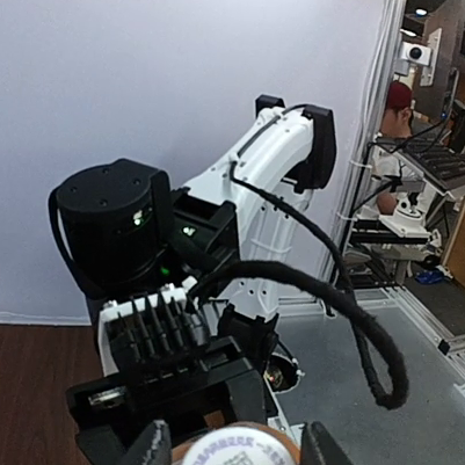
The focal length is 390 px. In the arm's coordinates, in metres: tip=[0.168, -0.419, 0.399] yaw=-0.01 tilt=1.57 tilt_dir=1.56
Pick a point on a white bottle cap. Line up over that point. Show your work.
White bottle cap: pixel (235, 464)
Where the gripper would land: (236, 440)
Gap right in the picture ≈ 0.000 m
Gap up in the picture ≈ -0.011 m
Picture right, in the arm's axes = (cos(yaw), sin(yaw)) = (cos(-0.01), sin(-0.01)) = (1.000, -0.010)
Picture up, in the arm's axes = (-sin(yaw), cos(yaw)) = (0.010, 1.000)
Move = gap right · picture right + gap up · picture up = 0.000 · (1.000, -0.010) + (-0.011) · (0.010, 1.000) = (0.000, -0.011) m
Target = tip + move = (0.168, -0.419) + (0.000, -0.011) = (0.168, -0.430) m
Length of the move = √(0.000² + (-0.011)²) = 0.011 m
Lined up before moving (within 0.02 m)? 0.011 < 0.02, so yes
